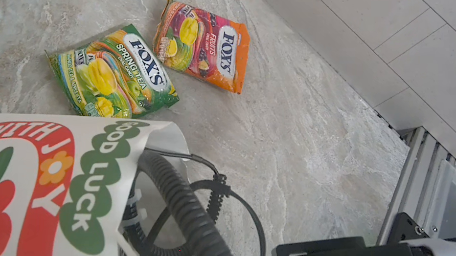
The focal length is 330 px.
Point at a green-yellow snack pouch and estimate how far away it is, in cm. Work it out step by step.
Location: (112, 76)
Edges: (68, 96), (158, 61)
Size in pixels = sqrt((158 - 68)^2 + (96 - 61)^2) = 97 px
Physical size: about 13.8 cm
Depth = focal length * physical size / size in pixels = 330 * 13.8 / 97 = 46.9 cm
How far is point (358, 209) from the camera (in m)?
0.536
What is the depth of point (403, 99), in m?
0.686
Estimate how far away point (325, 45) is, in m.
0.731
